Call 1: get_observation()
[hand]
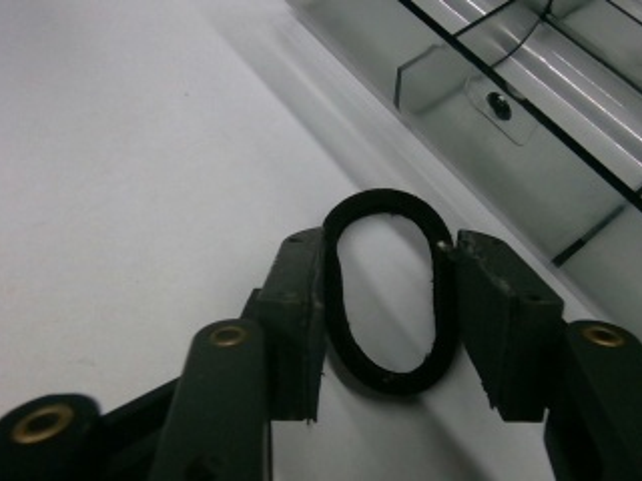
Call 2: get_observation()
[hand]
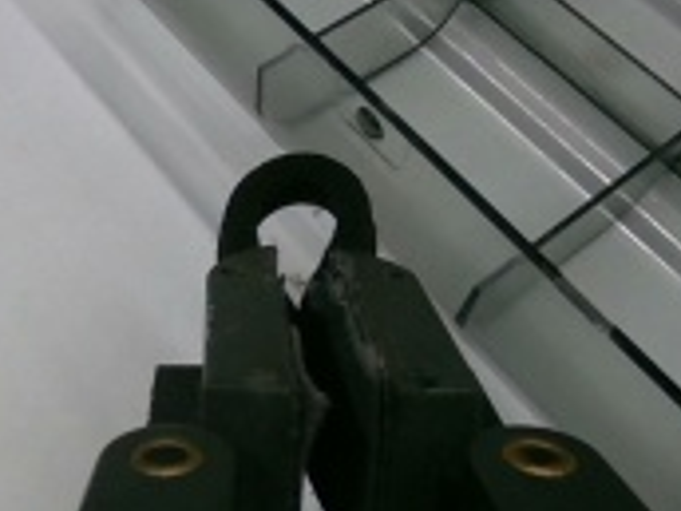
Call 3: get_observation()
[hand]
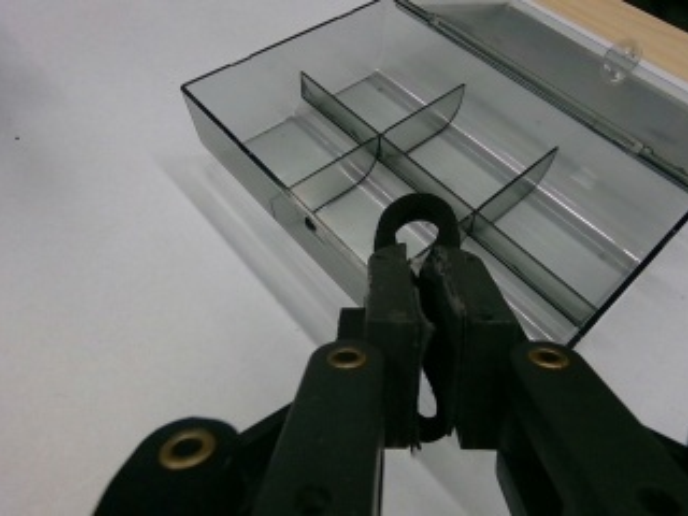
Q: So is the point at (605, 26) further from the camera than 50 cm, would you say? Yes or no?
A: no
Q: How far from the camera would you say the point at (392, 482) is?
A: 16.0 cm
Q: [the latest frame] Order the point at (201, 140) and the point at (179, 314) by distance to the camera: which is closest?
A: the point at (179, 314)
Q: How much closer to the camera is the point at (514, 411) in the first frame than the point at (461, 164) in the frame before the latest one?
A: 12.4 cm
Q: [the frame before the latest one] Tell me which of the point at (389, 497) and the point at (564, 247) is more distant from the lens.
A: the point at (564, 247)
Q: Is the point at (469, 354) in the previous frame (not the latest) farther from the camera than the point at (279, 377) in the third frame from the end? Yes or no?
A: yes
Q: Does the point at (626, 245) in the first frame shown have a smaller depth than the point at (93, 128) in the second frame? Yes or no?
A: yes
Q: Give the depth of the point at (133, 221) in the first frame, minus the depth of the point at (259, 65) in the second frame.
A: -4.1 cm
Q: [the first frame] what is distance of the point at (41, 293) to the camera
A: 12.1 cm
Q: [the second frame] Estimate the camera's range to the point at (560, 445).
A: 7.6 cm
